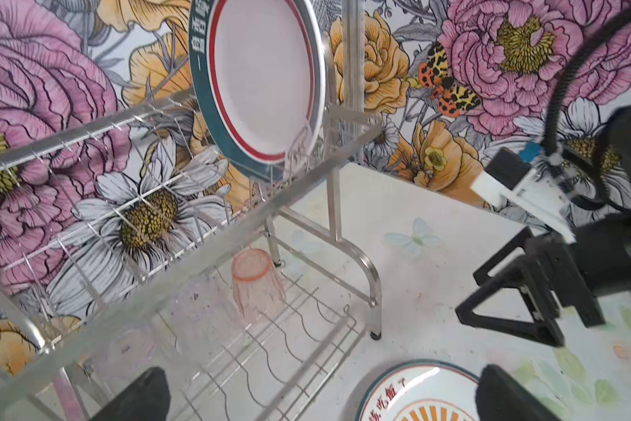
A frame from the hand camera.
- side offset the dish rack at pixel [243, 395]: 11 centimetres to the left
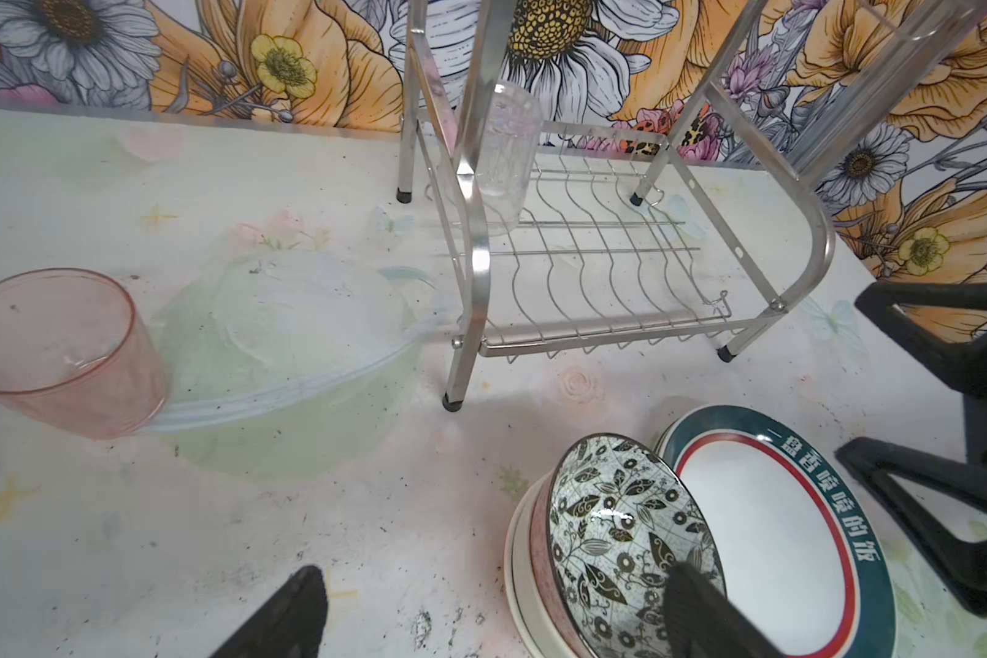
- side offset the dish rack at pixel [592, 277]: 11 centimetres to the right
